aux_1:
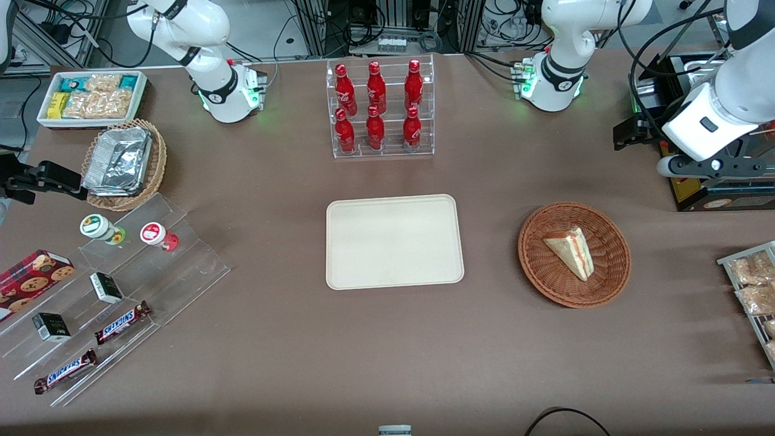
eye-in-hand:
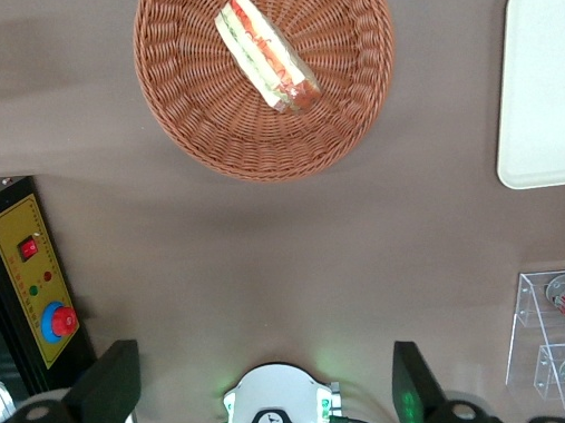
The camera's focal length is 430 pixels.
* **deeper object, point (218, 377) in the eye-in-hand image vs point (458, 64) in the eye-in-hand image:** point (218, 377) in the eye-in-hand image
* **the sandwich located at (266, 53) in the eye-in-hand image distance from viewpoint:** 440 mm
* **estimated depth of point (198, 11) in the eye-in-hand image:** 508 mm
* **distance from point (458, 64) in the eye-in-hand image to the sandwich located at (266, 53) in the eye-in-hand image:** 253 mm
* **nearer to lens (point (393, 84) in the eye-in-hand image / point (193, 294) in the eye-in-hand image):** point (393, 84) in the eye-in-hand image
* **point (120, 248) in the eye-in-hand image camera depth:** 659 mm
